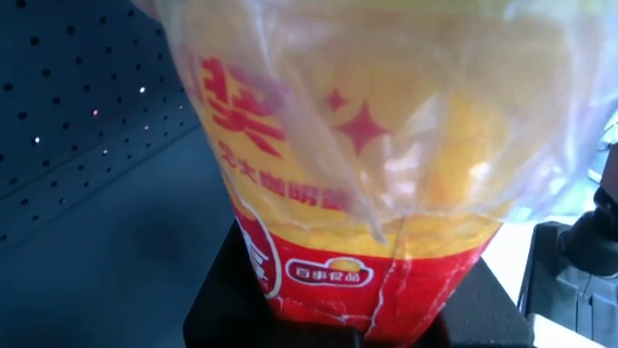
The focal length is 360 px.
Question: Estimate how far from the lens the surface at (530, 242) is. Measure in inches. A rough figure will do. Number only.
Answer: 23

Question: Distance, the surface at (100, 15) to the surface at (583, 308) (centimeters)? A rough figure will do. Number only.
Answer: 69

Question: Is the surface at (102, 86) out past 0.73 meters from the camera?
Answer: Nope

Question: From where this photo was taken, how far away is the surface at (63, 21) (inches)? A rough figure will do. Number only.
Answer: 10

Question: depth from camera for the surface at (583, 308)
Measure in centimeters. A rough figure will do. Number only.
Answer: 52

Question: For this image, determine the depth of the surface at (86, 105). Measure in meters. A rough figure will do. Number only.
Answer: 0.30

